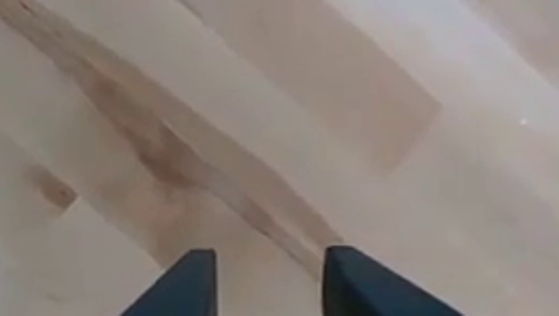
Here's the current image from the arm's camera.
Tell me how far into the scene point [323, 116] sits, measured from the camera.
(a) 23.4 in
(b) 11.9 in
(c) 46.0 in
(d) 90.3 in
b
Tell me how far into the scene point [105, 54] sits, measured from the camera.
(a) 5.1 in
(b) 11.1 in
b
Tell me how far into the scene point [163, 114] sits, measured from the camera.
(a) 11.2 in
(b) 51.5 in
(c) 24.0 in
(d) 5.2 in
a
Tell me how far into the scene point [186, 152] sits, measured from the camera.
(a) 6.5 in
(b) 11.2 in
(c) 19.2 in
b
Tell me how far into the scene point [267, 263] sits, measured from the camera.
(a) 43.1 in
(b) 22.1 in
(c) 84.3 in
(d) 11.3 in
d
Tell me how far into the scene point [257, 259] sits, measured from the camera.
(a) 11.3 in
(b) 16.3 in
a
